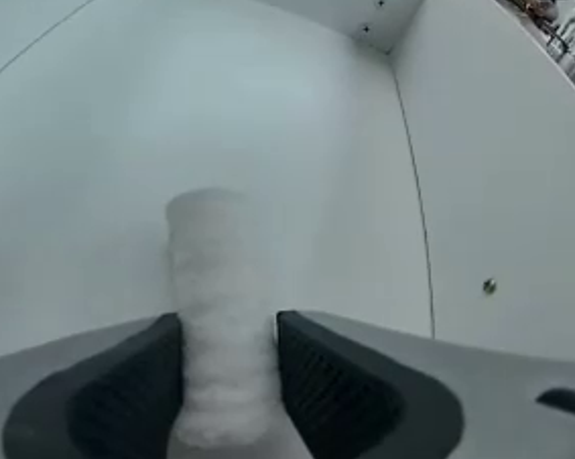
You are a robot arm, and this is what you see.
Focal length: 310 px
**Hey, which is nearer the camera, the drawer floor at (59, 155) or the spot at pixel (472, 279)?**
The drawer floor at (59, 155)

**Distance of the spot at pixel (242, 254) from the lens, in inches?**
4.5 in

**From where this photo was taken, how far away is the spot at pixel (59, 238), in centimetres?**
11.0 cm

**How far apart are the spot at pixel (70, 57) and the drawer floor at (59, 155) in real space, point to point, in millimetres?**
84 mm

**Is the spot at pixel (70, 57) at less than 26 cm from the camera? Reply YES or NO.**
YES

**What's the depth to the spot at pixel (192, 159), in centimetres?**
15.3 cm

